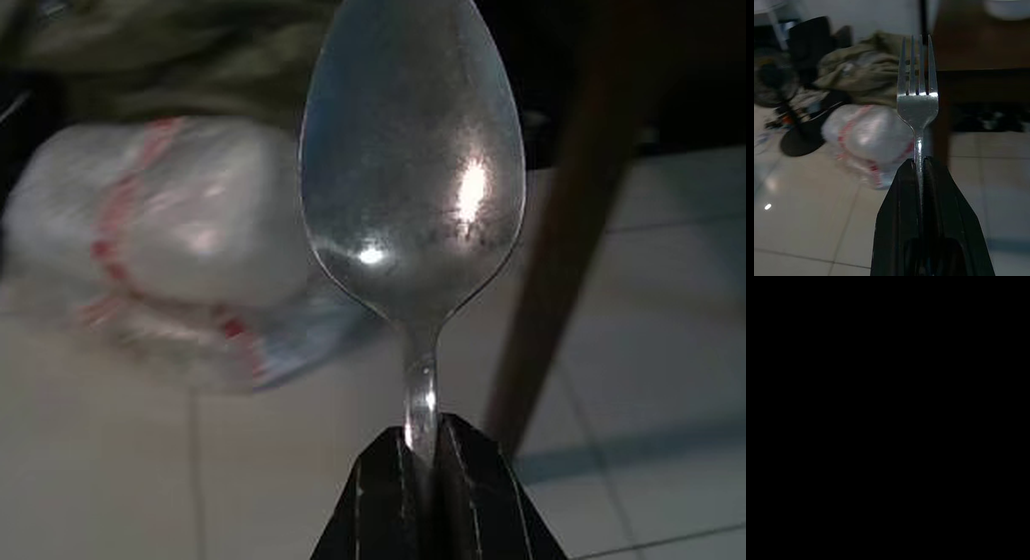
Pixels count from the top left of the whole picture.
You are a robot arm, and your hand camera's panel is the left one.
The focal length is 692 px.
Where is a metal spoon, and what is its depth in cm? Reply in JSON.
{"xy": [412, 156], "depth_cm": 12.4}
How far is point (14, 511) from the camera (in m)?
0.91
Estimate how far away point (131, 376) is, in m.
1.02
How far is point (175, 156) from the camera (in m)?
0.90
